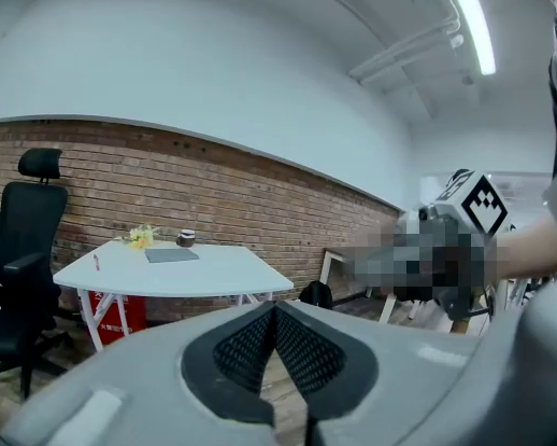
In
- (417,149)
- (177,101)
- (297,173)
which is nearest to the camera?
(177,101)

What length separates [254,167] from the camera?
1205 millimetres

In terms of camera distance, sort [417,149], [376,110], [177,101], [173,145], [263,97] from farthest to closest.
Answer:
[417,149] > [376,110] > [263,97] > [173,145] > [177,101]

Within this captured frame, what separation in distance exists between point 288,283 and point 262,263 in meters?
0.238

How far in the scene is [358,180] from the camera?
63.81 inches

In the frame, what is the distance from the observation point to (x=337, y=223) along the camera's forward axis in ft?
5.615

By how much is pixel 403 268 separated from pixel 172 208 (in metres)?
1.167

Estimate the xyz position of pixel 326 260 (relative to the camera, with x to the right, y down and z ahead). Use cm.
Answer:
(49.4, 38.4, 162.2)

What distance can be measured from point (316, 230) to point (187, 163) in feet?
4.095

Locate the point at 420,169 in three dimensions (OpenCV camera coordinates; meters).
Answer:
(2.494, -0.924, 2.241)

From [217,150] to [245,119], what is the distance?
11.55 inches

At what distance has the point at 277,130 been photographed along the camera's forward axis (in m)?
1.118

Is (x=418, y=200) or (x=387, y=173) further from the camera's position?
(x=418, y=200)

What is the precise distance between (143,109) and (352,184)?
5.997 feet

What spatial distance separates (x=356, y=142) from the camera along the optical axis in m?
1.560

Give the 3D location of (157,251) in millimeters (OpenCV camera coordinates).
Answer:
(-553, 132, 638)

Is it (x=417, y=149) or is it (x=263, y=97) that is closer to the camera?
(x=263, y=97)

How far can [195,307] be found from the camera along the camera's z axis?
1.089m

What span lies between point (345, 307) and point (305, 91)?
238.8 cm

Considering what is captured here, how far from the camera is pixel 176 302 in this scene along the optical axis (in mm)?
1017

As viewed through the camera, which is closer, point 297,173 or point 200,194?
point 200,194

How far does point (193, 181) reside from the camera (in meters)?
1.003

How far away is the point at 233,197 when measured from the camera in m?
1.155
